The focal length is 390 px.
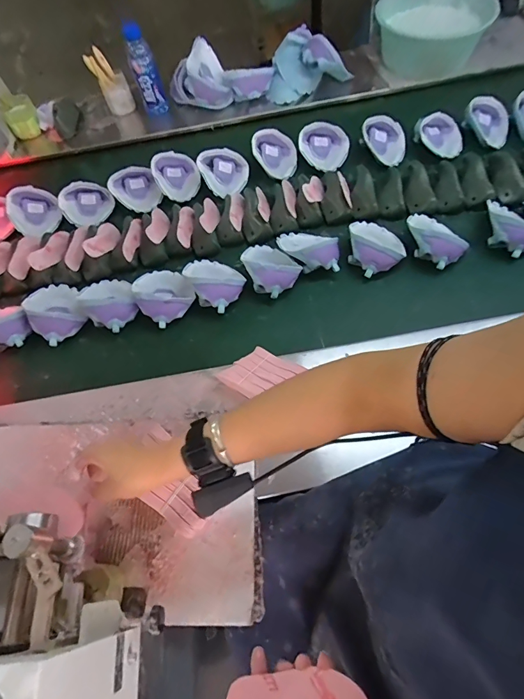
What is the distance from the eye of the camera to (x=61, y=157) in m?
1.129

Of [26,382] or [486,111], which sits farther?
[486,111]

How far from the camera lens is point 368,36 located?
1.379m

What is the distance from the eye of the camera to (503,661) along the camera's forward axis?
0.215 meters

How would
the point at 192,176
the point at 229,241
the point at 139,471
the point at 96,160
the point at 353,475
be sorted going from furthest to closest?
the point at 96,160 → the point at 192,176 → the point at 229,241 → the point at 353,475 → the point at 139,471

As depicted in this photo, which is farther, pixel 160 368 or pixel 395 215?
pixel 395 215

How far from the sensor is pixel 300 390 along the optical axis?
41.9 centimetres

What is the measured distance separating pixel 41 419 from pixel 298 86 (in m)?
1.163

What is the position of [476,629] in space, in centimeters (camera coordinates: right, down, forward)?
(12.7, 16.6, 23.4)

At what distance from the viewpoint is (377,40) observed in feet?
4.448

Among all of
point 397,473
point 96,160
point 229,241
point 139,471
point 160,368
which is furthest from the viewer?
point 96,160

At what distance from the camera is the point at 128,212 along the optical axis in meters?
0.996

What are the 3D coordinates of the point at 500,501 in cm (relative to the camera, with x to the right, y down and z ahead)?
(15.7, 10.0, 26.0)

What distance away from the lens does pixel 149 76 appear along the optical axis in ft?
3.671

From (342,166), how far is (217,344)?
2.058ft

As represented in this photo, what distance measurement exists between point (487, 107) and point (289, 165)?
0.553m

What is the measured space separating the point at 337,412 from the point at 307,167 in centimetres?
84.9

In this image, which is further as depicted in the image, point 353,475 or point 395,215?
point 395,215

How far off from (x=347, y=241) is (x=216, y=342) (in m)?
0.373

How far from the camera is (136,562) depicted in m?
0.582

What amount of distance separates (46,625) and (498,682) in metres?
0.382

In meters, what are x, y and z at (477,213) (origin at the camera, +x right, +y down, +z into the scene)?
(0.507, -0.320, 0.930)

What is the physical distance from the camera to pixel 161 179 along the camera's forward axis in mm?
1023
